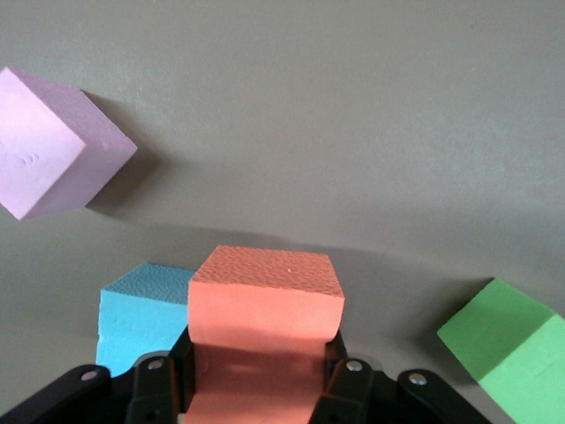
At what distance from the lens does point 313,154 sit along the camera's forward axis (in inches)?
9.41

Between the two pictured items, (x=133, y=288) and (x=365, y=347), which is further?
(x=365, y=347)

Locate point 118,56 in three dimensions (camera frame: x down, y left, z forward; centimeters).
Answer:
(-11.1, 11.6, 23.6)

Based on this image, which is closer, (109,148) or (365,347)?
(109,148)

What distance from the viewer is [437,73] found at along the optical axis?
0.226 meters

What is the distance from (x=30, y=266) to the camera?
265mm

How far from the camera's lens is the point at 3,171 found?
191mm

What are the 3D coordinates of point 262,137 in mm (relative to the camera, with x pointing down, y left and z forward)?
(-55, 16, 239)

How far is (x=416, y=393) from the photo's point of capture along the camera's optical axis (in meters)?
0.100

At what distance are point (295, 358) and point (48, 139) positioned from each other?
6.88 inches

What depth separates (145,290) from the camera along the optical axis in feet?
0.699

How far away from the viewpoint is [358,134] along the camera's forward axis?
0.235 metres

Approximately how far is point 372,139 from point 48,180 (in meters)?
0.201

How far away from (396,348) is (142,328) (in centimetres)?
18.2

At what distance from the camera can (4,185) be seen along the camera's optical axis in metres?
0.193

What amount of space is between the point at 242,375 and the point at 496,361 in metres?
0.156

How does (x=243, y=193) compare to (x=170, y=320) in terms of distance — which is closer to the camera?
(x=170, y=320)

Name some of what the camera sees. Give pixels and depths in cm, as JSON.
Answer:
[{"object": "orange block", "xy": [266, 305], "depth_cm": 13.1}, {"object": "light blue block", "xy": [140, 322], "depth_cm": 20.5}]
